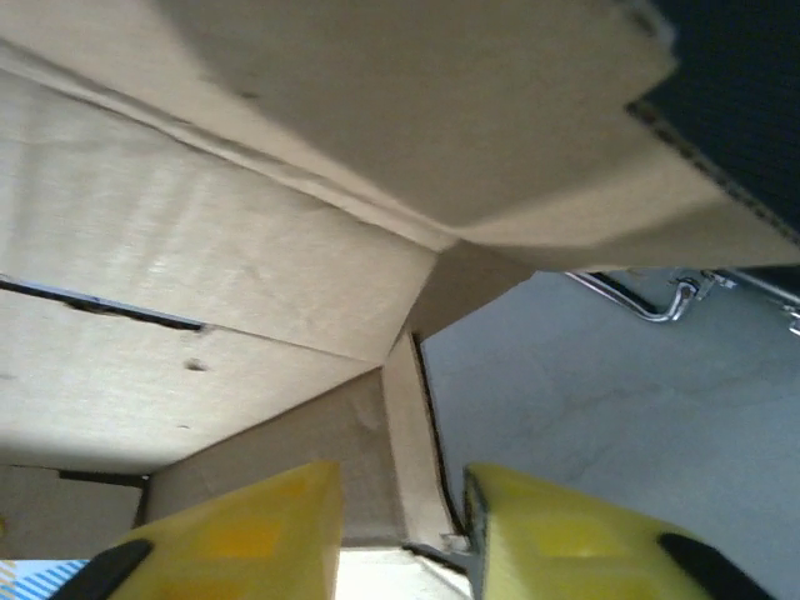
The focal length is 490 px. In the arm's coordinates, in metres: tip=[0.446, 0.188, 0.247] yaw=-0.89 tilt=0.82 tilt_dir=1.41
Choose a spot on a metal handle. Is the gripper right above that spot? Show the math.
Metal handle: at (656, 316)
Spot straight below the gripper: (635, 399)
Gap right in the image ≈ 0.016 m
Gap up in the image ≈ 0.046 m
Image right, in the arm's axes = (cos(yaw), sin(yaw)) = (cos(-0.89), sin(-0.89)) = (0.629, -0.777)
Image up, in the arm's axes = (-sin(yaw), cos(yaw)) = (0.777, 0.629)
Move = gap right · image right + gap up · image up = 0.016 · (0.629, -0.777) + 0.046 · (0.777, 0.629) = (0.046, 0.017) m
Target = tip + move = (0.446, 0.188) + (0.046, 0.017) = (0.492, 0.205) m
Distance to move = √(0.046² + 0.017²) = 0.049 m
Lined up (within 0.02 m)? 0.049 ≥ 0.02, so no
